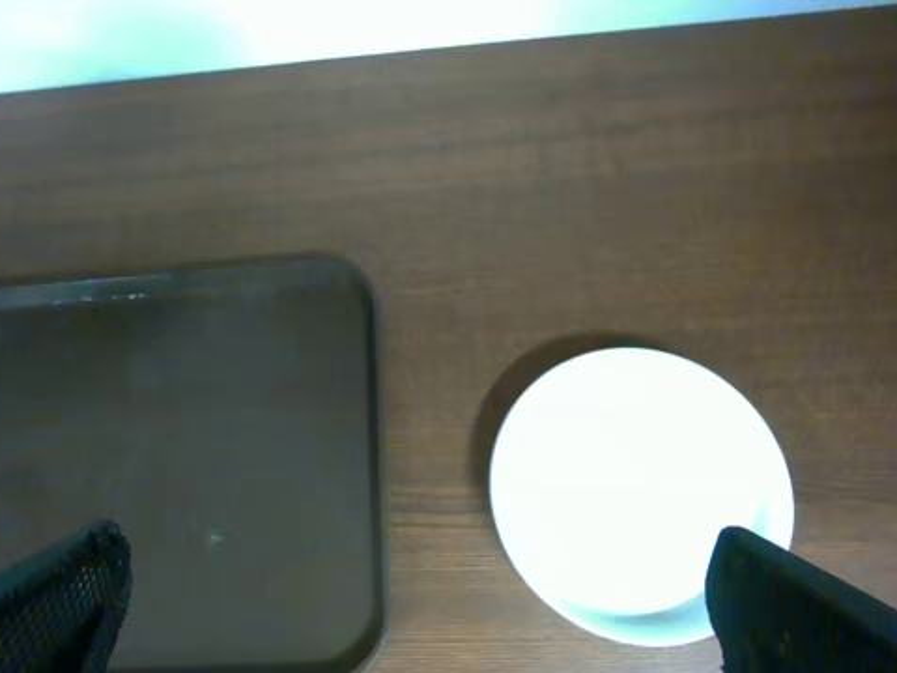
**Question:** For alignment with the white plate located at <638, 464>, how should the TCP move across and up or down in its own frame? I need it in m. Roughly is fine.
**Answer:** right 0.15 m and down 0.18 m

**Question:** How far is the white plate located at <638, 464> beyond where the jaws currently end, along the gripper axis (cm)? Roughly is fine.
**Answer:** 27 cm

